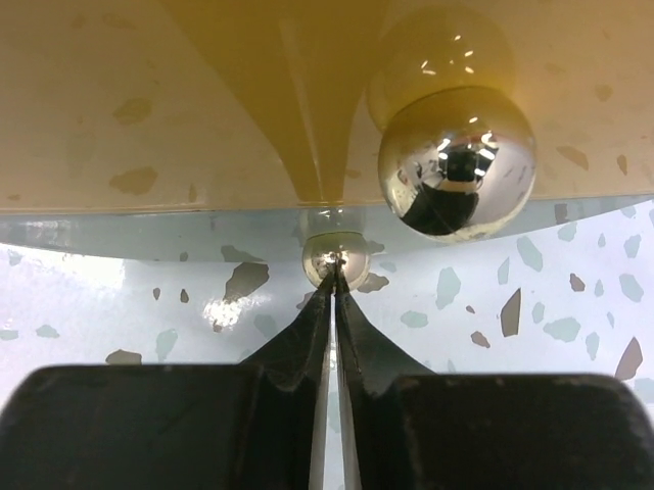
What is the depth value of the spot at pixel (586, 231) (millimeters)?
229 mm
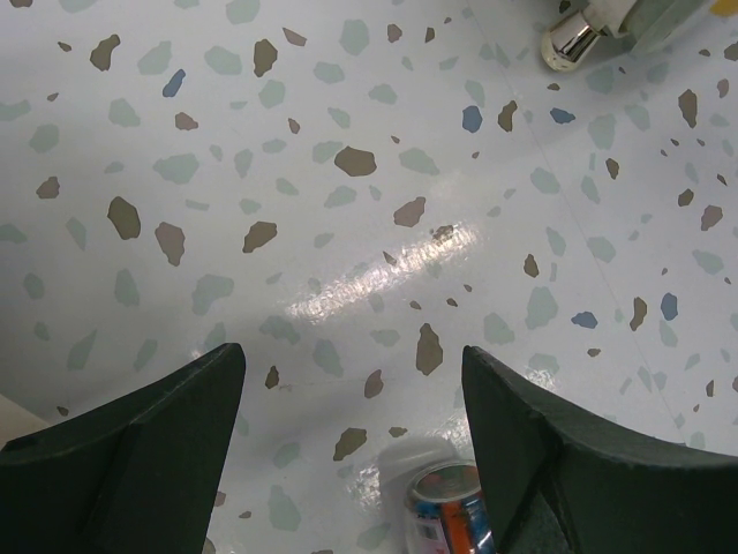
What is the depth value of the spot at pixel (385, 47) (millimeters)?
242 mm
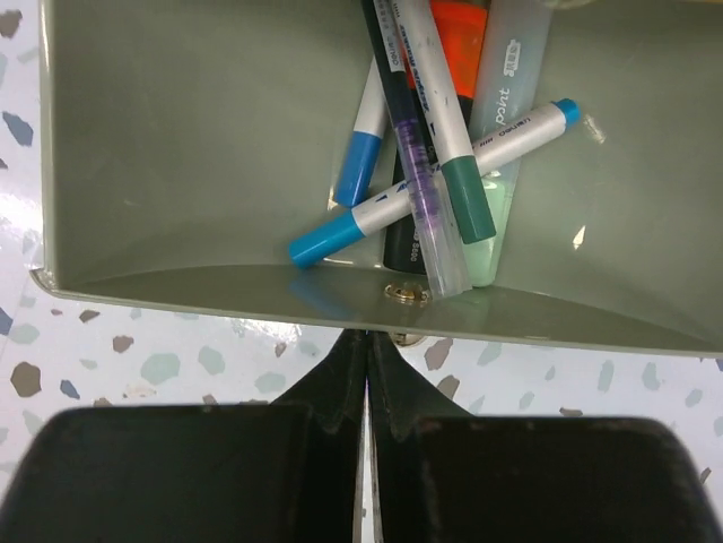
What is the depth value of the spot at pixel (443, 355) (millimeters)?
236 mm
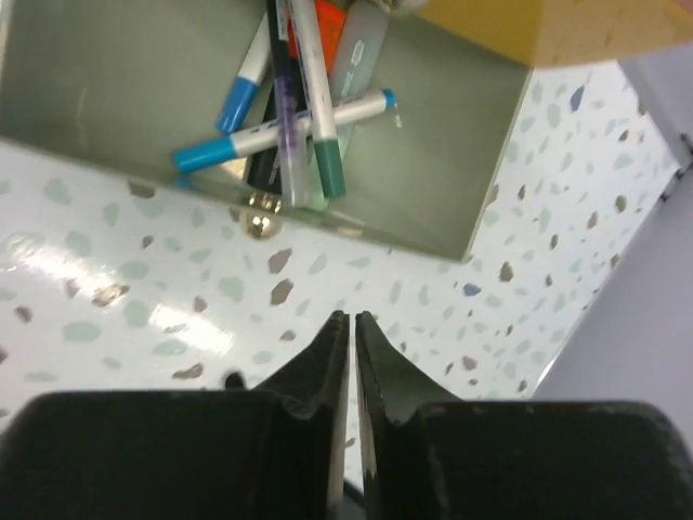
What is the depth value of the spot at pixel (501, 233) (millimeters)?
365 mm
